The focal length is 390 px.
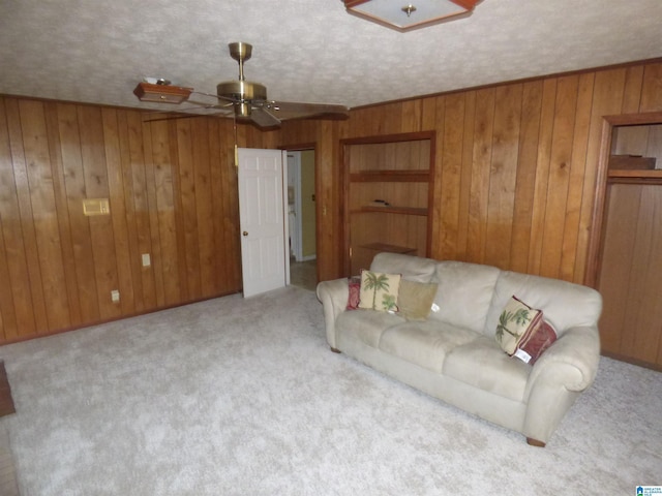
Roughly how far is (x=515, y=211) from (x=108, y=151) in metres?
4.15

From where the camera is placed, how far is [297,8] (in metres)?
1.83

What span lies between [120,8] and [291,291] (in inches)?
161

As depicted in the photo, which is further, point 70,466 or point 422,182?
point 422,182

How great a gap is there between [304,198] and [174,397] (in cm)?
472

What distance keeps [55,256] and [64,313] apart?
617 millimetres

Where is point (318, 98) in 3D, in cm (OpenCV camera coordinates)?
(-13, -149, 388)

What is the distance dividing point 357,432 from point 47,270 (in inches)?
139

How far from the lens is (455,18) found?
67.1 inches

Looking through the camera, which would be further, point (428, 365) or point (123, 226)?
point (123, 226)

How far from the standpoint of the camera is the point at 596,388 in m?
2.90

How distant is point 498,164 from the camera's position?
348 centimetres

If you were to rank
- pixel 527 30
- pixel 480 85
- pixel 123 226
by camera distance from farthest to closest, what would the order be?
pixel 123 226 > pixel 480 85 > pixel 527 30

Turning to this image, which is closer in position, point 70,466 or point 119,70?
point 70,466

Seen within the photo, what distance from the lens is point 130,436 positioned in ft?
8.02

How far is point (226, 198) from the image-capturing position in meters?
5.23

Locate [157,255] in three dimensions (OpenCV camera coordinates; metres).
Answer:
(-2.09, 0.09, 4.69)

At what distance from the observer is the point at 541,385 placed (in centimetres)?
223

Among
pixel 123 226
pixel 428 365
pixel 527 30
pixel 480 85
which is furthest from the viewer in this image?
pixel 123 226

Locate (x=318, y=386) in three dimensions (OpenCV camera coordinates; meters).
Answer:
(-0.10, 1.06, 2.98)

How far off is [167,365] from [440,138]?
3288mm

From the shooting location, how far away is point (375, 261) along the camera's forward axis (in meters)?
3.84

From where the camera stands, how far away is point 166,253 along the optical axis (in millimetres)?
4758
